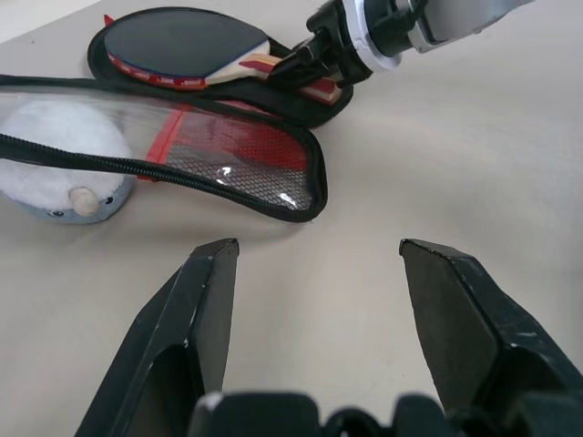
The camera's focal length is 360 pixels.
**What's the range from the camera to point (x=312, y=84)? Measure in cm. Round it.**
31

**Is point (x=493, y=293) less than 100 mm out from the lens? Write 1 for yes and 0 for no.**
1

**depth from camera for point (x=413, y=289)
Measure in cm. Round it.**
10

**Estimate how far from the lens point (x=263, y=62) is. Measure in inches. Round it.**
13

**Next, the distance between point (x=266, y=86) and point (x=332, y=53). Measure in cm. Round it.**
8

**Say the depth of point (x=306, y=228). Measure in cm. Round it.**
24

